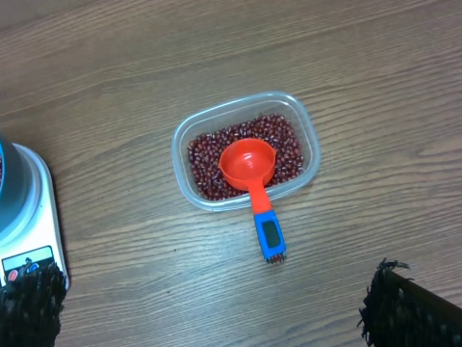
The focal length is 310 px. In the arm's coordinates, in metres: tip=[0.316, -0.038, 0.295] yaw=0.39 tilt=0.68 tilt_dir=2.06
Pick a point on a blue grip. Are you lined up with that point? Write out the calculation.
Blue grip: pixel (270, 235)
Spot straight below the gripper: (239, 259)
Error right in the picture ≈ 0.032 m
Error up in the picture ≈ 0.025 m
Picture right, in the arm's axes = (cos(yaw), sin(yaw)) = (cos(0.39), sin(0.39)) = (0.925, 0.380)
Picture up, in the arm's axes = (-sin(yaw), cos(yaw)) = (-0.380, 0.925)
Move = error right × picture right + error up × picture up = 0.032 × (0.925, 0.380) + 0.025 × (-0.380, 0.925) = (0.020, 0.035) m
New position = tip + move = (0.316, -0.038) + (0.020, 0.035) = (0.336, -0.003) m
Distance to move = √(0.020² + 0.035²) = 0.040 m
Lined up (within 0.02 m)? 0.040 ≥ 0.02, so no
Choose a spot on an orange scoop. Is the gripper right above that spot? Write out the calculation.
Orange scoop: pixel (246, 164)
Spot straight below the gripper: (239, 259)
Error right in the picture ≈ 0.011 m
Error up in the picture ≈ 0.113 m
Picture right, in the arm's axes = (cos(yaw), sin(yaw)) = (cos(0.39), sin(0.39)) = (0.925, 0.380)
Picture up, in the arm's axes = (-sin(yaw), cos(yaw)) = (-0.380, 0.925)
Move = error right × picture right + error up × picture up = 0.011 × (0.925, 0.380) + 0.113 × (-0.380, 0.925) = (-0.033, 0.109) m
New position = tip + move = (0.316, -0.038) + (-0.033, 0.109) = (0.283, 0.071) m
Distance to move = √((-0.033)² + 0.109²) = 0.114 m
Lined up (within 0.02 m)? 0.114 ≥ 0.02, so no
